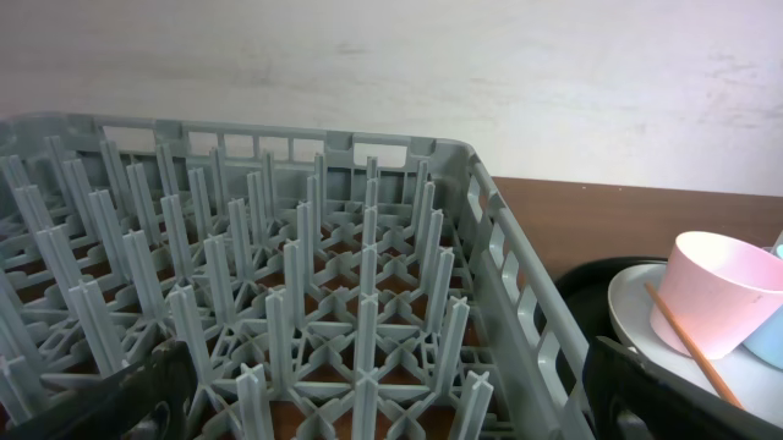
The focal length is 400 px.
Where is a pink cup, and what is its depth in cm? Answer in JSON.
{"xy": [722, 285], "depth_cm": 27.8}
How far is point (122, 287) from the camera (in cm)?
33.4
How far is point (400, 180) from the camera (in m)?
0.477
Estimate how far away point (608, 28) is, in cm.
53.3
